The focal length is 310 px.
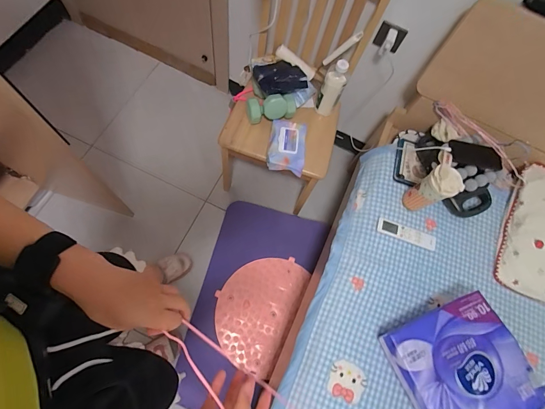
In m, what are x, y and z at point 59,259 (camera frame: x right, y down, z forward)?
(-0.225, 0.058, 0.323)

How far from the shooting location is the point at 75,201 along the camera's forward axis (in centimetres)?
124.1

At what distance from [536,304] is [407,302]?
40.5cm

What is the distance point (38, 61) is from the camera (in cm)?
144.5

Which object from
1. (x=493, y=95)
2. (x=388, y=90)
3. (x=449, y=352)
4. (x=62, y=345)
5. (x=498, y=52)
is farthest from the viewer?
(x=388, y=90)

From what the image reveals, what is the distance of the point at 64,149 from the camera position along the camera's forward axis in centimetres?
111.5

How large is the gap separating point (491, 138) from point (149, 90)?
146.9 centimetres

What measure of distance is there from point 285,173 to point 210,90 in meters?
0.58

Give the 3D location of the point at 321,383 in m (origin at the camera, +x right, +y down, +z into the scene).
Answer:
(0.128, 0.468, 0.800)

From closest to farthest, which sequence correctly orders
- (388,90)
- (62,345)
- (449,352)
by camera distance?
1. (62,345)
2. (449,352)
3. (388,90)

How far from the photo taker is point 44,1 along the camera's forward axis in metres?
1.52

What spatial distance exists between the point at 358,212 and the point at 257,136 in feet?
1.44

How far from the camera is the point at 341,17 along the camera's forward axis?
0.98 meters

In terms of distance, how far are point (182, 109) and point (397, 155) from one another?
1.05 metres

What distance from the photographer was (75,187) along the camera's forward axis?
121.5 cm

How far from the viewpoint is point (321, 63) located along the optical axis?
109.9 centimetres

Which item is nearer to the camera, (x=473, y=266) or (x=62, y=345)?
(x=62, y=345)

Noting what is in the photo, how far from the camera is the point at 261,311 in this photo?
126.4 centimetres

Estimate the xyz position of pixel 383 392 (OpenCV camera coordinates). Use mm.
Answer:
(297, 501, 816)

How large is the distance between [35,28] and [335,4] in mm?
1438

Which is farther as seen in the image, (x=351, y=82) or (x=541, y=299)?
(x=351, y=82)

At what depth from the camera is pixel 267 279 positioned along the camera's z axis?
132.3 centimetres

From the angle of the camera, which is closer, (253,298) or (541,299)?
(541,299)
